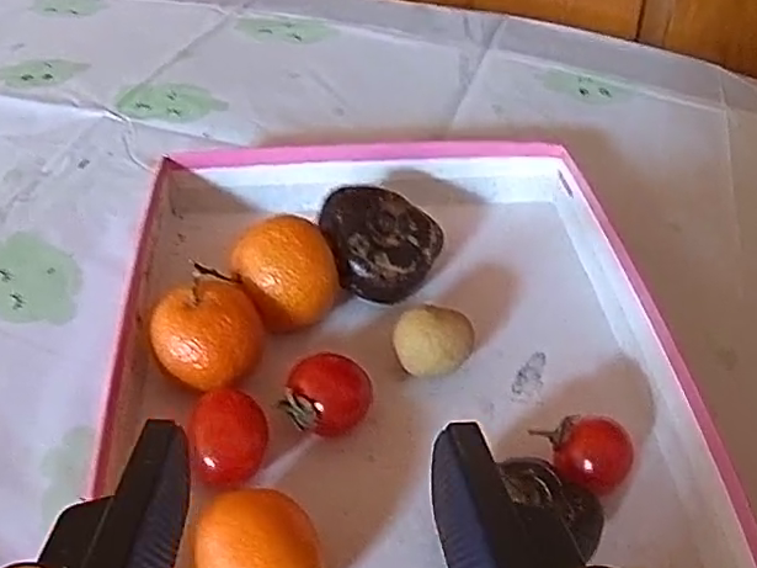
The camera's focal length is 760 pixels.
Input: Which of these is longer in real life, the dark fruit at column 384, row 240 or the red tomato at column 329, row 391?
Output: the dark fruit
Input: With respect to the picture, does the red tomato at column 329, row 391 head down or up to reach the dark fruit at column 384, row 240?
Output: up
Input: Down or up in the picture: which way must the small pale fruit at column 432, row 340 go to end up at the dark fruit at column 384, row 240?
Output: up
